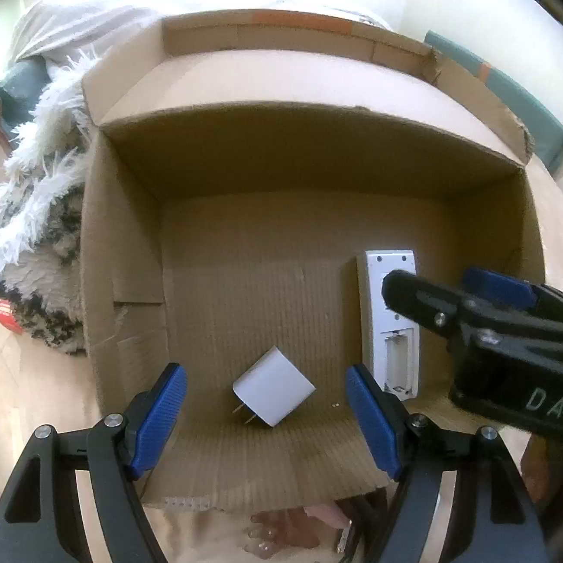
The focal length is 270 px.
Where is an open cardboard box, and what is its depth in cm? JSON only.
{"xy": [312, 173], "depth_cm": 16.5}
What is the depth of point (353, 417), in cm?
17.7
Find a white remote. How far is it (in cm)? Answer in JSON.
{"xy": [397, 360], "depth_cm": 18.4}
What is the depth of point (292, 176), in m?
0.169
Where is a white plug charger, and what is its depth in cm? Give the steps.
Position in the image: (275, 391)
Edges: (248, 410), (296, 366)
Size in the image = √((296 - 248)² + (410 - 366)²) = 65 px
Physical size ≈ 4.3 cm
Distance = focal length × physical size / size in the image = 270 × 4.3 / 65 = 17.9 cm
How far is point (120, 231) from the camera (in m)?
0.119
